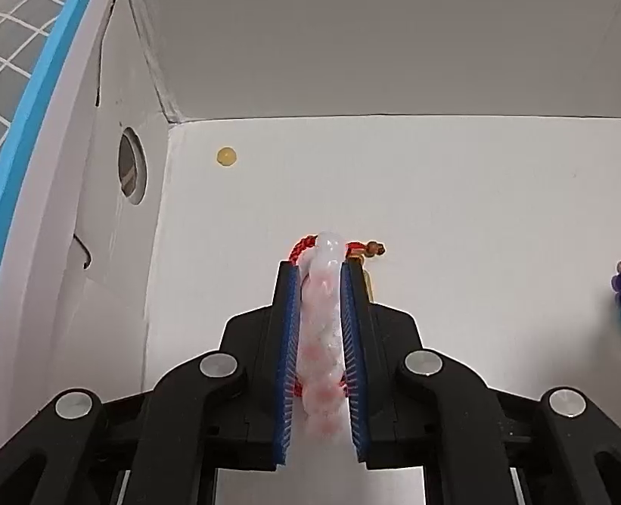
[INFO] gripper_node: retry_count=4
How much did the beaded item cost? Can't tell from the photo.
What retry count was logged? The logged retry count is 4.
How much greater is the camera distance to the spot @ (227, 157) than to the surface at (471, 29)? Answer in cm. 4.1
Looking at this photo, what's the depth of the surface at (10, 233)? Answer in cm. 9.3
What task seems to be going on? The gripper seems to be picking up a beaded item from a white surface.
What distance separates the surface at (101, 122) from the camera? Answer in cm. 15.3
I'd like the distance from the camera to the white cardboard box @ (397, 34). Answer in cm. 19.7
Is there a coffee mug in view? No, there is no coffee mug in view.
